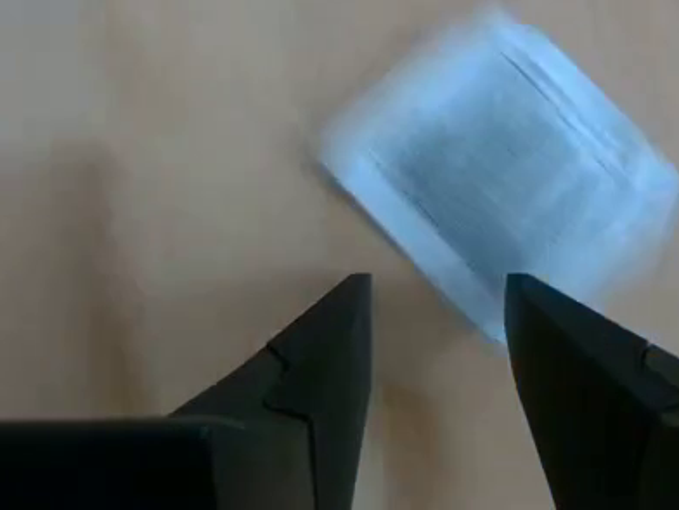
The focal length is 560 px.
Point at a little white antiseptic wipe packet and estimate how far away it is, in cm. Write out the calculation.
Location: (484, 153)
Endpoints: (400, 63), (607, 282)
Apparent size = sqrt((607 - 400)^2 + (282 - 63)^2) = 301 px
Real size ≈ 6.0 cm
Depth = focal length * real size / apparent size = 560 * 6.0 / 301 = 11.2 cm
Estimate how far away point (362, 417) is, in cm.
9.1
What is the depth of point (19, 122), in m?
0.11
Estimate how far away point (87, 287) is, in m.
0.11
